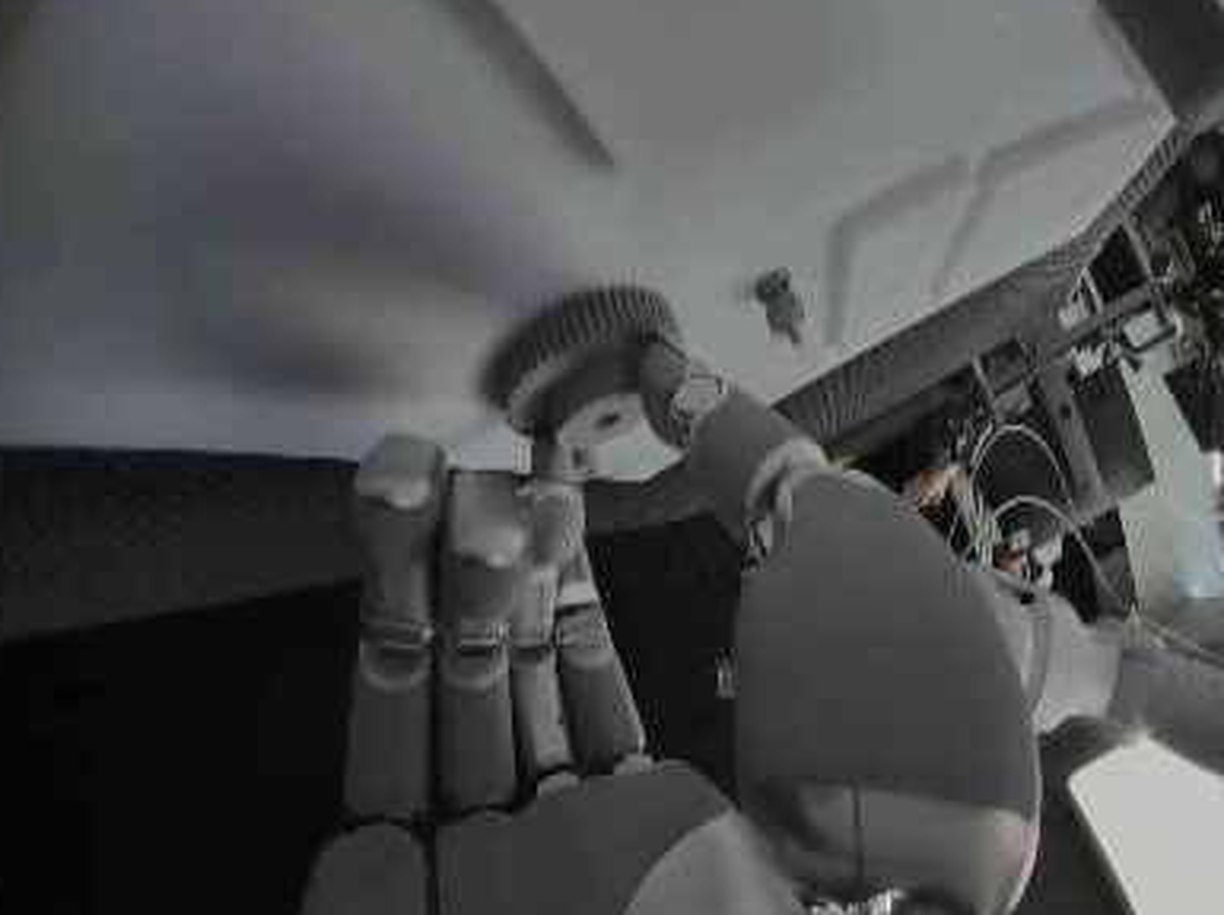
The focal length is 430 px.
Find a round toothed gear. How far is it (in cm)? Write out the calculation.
Pixel: (570, 376)
Edge pixels: (518, 427), (664, 300)
Size in pixels = √((664 - 518)² + (427 - 300)²) = 194 px
True size ≈ 5.5 cm
Depth = focal length · true size / size in pixels = 430 · 5.5 / 194 = 12.2 cm
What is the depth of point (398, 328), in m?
0.086
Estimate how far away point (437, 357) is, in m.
0.102
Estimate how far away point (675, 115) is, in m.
0.057
